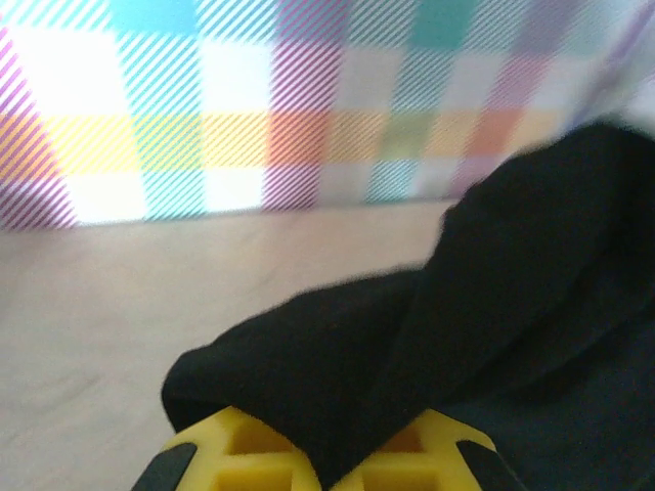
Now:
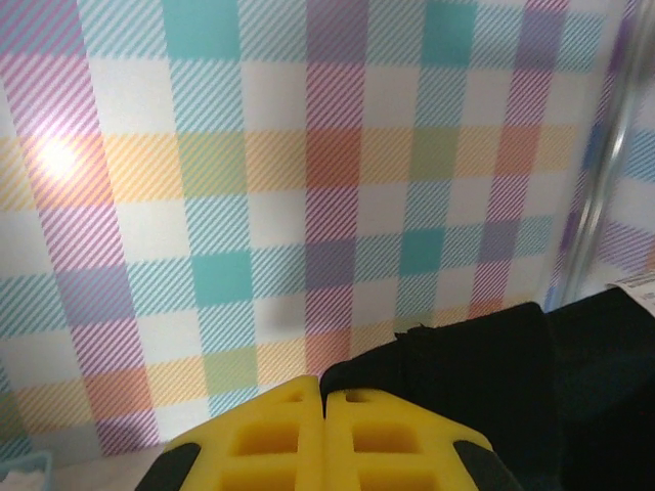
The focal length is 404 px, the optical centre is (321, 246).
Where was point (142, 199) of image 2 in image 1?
out of view
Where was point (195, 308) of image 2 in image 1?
[111, 33]
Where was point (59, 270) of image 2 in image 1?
out of view
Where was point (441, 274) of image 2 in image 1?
[461, 58]
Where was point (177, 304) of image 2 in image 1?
[80, 18]
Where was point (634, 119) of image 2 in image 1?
out of view
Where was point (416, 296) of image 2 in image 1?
[422, 83]
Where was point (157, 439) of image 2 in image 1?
[73, 220]
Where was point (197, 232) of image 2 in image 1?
out of view
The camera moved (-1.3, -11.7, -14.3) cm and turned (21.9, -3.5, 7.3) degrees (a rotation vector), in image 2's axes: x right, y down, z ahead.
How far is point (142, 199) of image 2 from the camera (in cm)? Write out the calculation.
Match in image 1: out of view, so can't triangulate
Depth by eye ≈ 53.0 cm
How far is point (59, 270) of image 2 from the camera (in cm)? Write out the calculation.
Match in image 1: out of view, so can't triangulate
Depth by eye ≈ 52.8 cm
